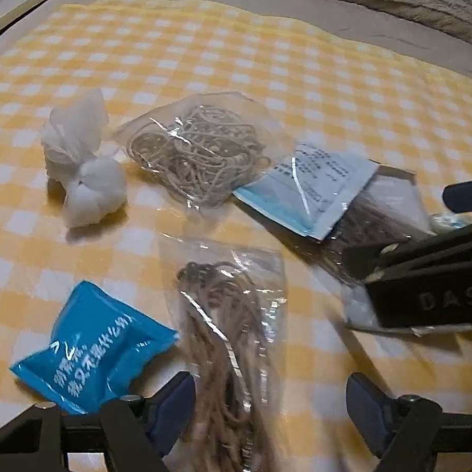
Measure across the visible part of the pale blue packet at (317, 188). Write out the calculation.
Actual size ≈ 5.6 cm
Edges: (281, 160), (345, 210)
Apparent size = sqrt((345 - 281)^2 + (210 - 160)^2) = 81 px
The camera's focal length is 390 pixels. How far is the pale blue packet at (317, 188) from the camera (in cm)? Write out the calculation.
Depth = focal length * actual size / apparent size = 390 * 5.6 / 81 = 27.0 cm
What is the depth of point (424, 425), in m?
0.085
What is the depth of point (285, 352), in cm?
20.3
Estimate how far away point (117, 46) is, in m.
0.342
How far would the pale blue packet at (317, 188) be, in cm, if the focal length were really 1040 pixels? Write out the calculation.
Depth = focal length * actual size / apparent size = 1040 * 5.6 / 81 = 71.9 cm
